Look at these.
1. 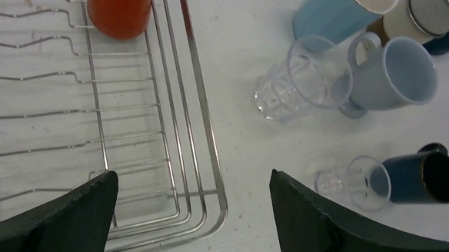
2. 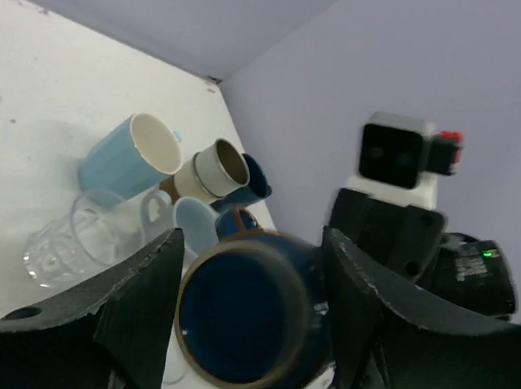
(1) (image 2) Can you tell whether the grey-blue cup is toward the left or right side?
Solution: left
